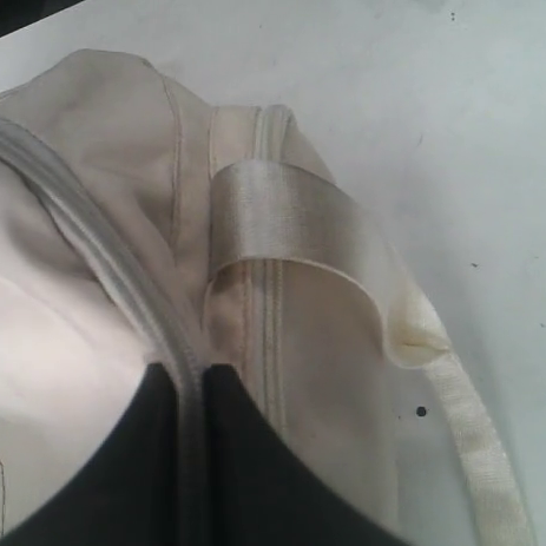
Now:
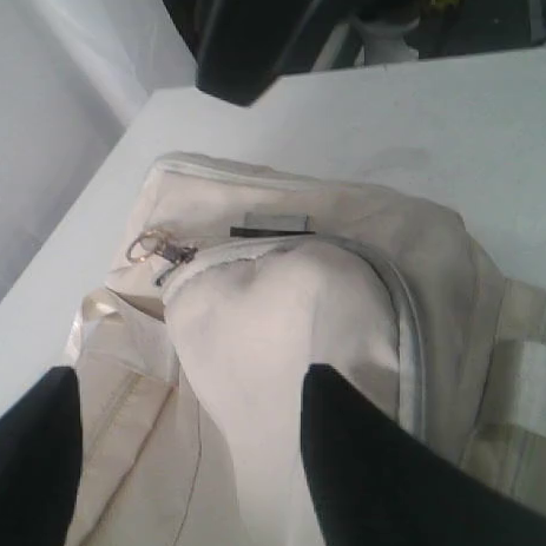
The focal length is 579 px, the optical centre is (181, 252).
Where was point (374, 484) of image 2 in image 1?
on the gripper
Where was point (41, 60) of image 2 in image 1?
out of view
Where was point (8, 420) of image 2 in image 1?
on the gripper
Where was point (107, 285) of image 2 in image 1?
out of view
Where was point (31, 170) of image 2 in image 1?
out of view
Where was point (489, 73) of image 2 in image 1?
out of view
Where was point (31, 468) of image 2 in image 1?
on the gripper
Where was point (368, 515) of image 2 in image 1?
on the gripper
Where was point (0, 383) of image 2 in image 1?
out of view
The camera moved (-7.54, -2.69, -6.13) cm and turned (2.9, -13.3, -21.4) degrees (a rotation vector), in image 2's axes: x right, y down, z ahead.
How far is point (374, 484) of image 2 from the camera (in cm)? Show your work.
Same point in image 1: it moves with the camera, so can't triangulate
Estimated depth ≈ 7.8 cm
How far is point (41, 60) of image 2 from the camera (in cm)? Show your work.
Same point in image 1: out of view, so can't triangulate
Estimated depth ≈ 73.3 cm
